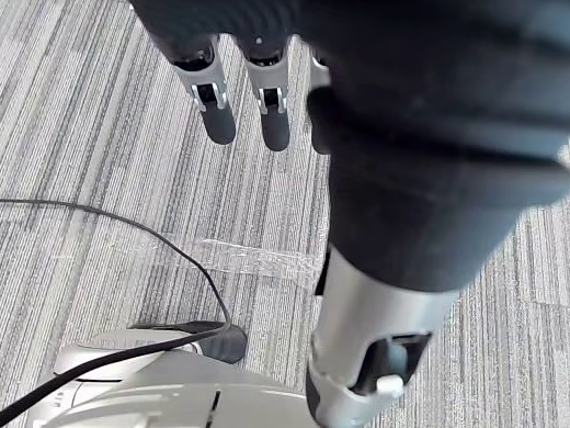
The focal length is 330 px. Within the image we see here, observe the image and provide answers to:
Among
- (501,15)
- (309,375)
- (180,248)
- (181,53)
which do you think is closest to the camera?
(501,15)

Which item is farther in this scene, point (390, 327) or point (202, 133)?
point (202, 133)

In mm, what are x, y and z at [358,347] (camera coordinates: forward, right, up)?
(69, 16, -28)

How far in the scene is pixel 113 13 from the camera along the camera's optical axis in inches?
26.97

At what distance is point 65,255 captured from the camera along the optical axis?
22.24 inches

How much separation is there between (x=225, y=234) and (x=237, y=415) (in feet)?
1.527

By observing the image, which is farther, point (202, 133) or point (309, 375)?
point (202, 133)

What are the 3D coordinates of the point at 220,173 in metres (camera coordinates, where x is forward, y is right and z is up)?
(0.629, -0.117, 0.075)

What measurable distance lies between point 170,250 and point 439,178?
0.583 meters

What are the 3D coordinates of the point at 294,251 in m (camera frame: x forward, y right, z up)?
(0.613, 0.019, -0.069)

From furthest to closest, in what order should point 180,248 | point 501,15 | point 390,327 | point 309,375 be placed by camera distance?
point 180,248, point 309,375, point 390,327, point 501,15

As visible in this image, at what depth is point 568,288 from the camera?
2.323ft

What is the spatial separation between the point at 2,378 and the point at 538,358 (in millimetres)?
936

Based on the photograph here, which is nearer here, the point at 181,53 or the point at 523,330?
the point at 181,53

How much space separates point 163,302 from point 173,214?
0.147 meters

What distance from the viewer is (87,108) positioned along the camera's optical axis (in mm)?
625

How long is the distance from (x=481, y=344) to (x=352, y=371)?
70.4 centimetres

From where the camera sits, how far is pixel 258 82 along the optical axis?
159 millimetres

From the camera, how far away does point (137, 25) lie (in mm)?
686

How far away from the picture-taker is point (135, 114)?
63.6 cm

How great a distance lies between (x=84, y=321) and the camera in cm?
54.7

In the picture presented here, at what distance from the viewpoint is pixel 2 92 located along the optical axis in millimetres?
609

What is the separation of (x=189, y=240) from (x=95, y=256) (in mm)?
143
